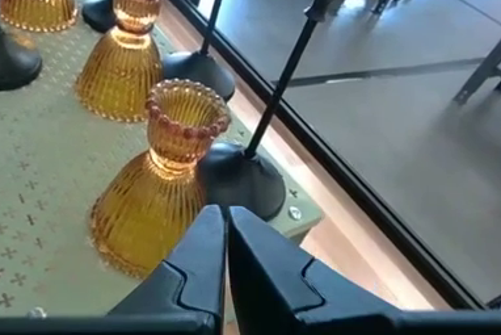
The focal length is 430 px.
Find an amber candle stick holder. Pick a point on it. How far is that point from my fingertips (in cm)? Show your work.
Where the fingertips would meet: pixel (235, 231), depth ~ 10.9 cm
Amber candle stick holder: pixel (150, 204), depth ~ 21.4 cm
Ahead = object depth - fingertip depth = 21.4 - 10.9 = 10.5 cm
Right of the fingertips ~ -3.3 cm
Down from the fingertips ~ 0.4 cm
Distance = sqrt(ahead**2 + right**2 + down**2) = sqrt(10.5**2 + (-3.3)**2 + 0.4**2) = 11.0 cm
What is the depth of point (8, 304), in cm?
19.7
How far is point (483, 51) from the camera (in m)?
3.503
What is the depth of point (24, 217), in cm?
23.2
